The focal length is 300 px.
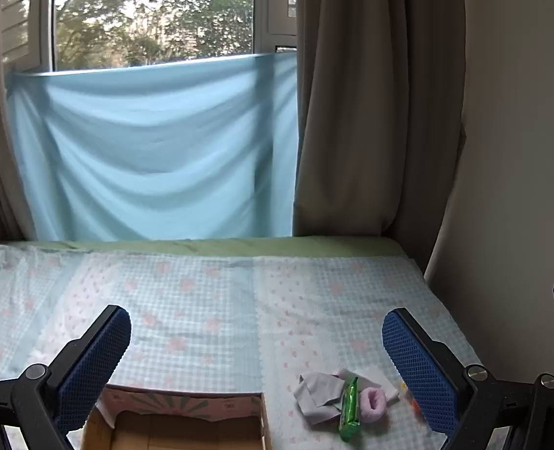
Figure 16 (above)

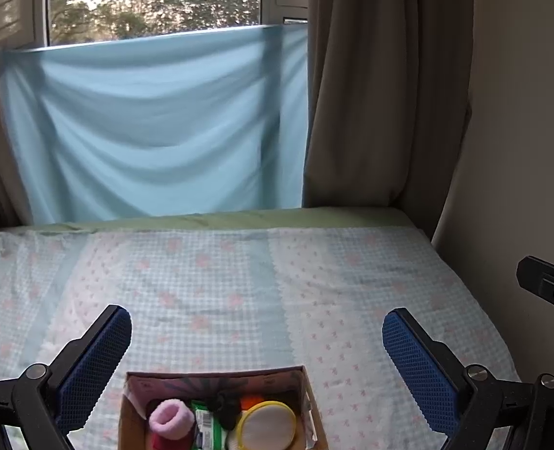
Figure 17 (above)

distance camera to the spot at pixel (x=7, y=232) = 32 inches
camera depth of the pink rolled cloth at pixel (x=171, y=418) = 15 inches
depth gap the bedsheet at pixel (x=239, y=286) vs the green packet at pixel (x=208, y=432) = 14 inches
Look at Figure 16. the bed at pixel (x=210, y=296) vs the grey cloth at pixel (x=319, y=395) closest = The grey cloth
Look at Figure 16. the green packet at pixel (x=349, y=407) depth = 19 inches
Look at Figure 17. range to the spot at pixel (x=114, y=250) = 32 inches
